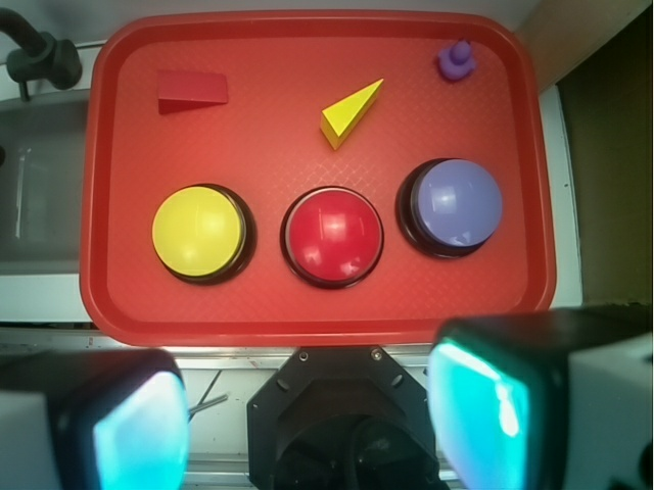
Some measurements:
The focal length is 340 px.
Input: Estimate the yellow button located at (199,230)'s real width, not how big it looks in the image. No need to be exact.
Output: 3 inches
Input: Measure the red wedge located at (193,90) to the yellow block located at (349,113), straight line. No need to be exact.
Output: 6 inches
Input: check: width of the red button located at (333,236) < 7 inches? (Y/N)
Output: Y
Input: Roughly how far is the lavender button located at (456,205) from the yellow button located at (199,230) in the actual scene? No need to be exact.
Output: 8 inches
